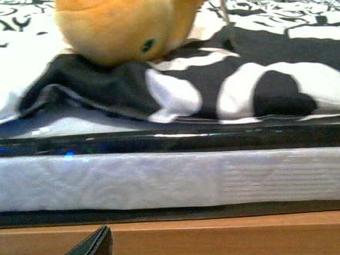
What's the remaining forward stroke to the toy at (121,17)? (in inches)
8 in

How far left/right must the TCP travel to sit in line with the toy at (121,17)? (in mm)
83 mm to the left

